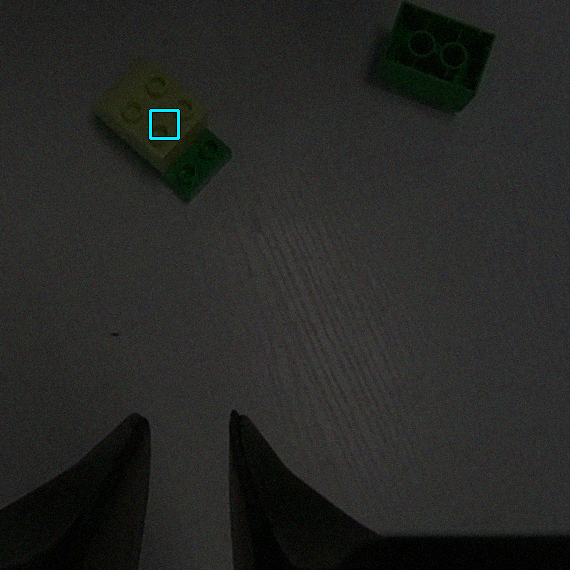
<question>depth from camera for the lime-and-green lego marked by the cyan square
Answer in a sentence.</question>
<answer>I'd say 273 mm.</answer>
